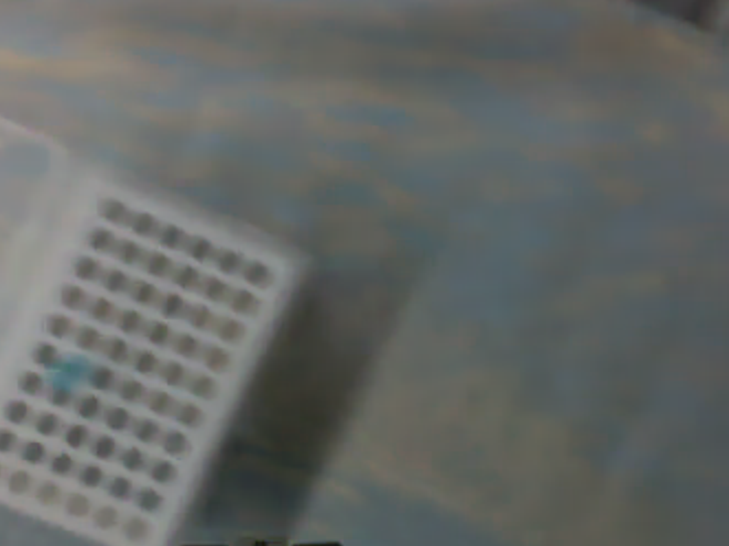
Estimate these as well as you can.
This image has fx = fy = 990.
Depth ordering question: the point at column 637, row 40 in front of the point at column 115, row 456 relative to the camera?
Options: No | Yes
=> No
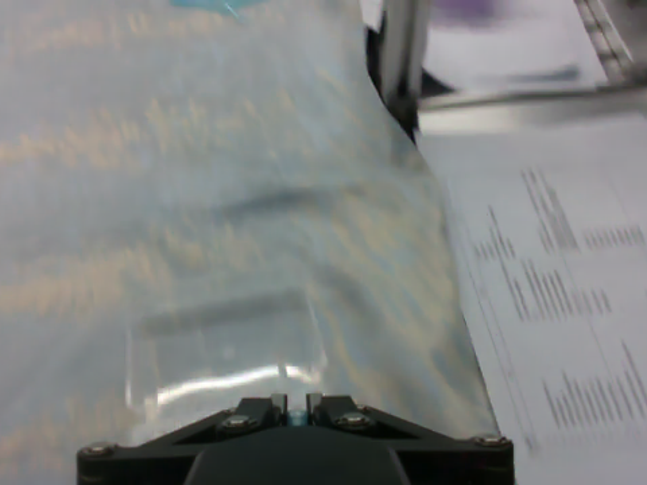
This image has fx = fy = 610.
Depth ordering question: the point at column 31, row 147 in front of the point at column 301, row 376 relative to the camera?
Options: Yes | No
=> No
